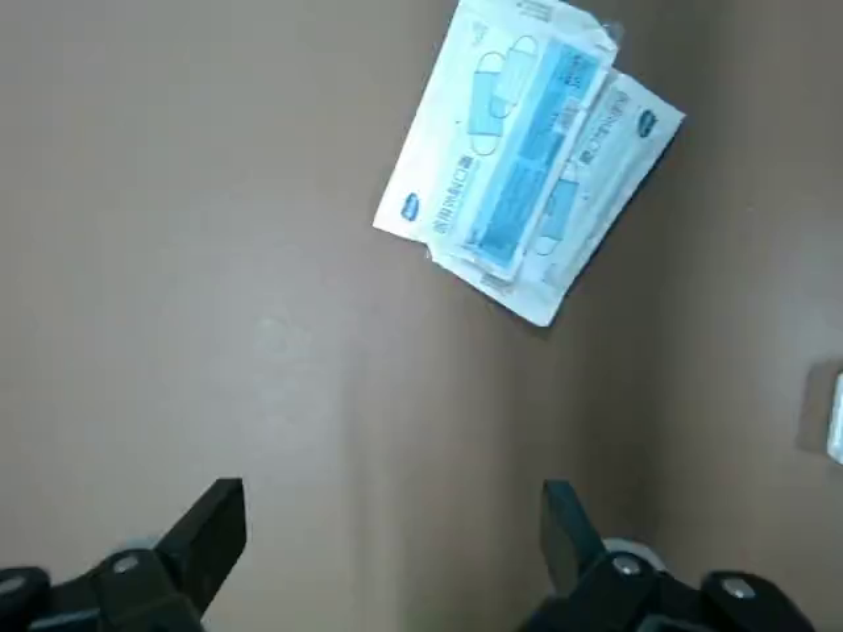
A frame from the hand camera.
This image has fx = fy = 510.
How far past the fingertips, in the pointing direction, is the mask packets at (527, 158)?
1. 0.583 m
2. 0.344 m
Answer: 2
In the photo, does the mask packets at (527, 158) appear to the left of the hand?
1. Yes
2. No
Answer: 2
